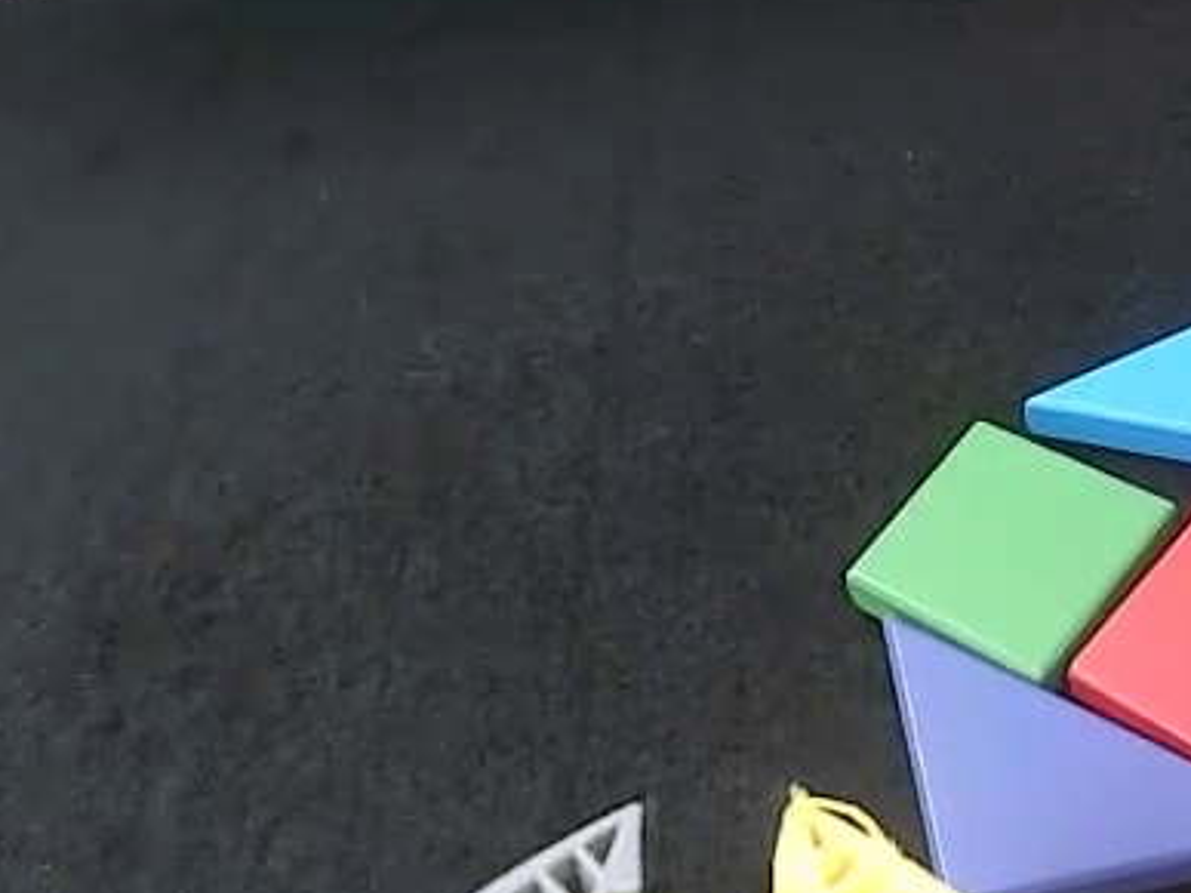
**What would you say the width of the green square is (meters)? Round it.**
0.03

